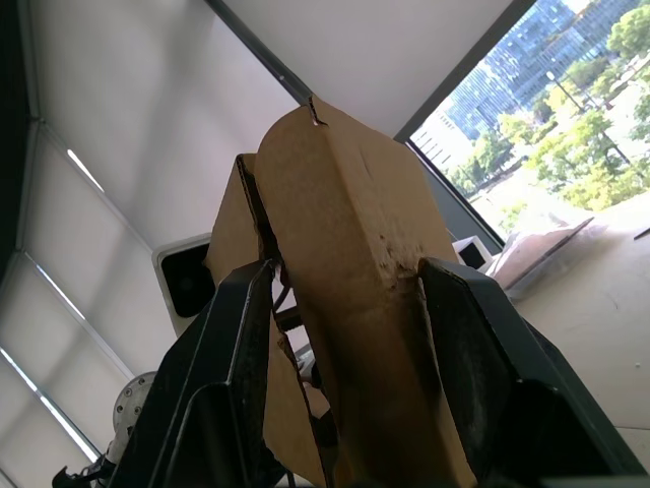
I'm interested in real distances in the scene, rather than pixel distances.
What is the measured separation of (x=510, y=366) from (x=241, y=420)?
1.68 inches

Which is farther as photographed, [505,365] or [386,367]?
[386,367]

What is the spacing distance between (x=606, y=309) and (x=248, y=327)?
44.8 centimetres

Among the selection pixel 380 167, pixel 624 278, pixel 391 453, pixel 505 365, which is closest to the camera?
pixel 505 365

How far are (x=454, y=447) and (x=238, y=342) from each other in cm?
5.0

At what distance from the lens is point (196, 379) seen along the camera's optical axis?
6.1 centimetres

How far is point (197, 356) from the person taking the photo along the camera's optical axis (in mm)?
65

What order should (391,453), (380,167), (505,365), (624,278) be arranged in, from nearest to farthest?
(505,365), (391,453), (380,167), (624,278)

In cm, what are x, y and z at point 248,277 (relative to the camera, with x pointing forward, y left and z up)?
(8.2, 1.5, -0.6)

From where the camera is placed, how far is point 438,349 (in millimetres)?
84

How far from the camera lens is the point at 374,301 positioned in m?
0.087

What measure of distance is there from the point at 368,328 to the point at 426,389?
0.017 meters

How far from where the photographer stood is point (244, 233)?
0.120 meters

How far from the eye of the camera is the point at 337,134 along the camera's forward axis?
99mm

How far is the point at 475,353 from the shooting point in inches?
2.74

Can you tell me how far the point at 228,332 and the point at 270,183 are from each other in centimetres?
4.6

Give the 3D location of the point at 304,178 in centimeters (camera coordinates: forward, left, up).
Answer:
(9.7, 0.5, 1.6)

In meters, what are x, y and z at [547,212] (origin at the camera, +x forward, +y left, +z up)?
(0.616, -0.345, 0.050)

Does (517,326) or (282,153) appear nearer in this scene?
(517,326)

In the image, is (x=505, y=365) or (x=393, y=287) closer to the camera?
(x=505, y=365)

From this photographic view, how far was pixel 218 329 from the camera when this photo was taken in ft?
0.227

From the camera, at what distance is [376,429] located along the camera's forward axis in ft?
0.279

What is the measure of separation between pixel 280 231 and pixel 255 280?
23mm
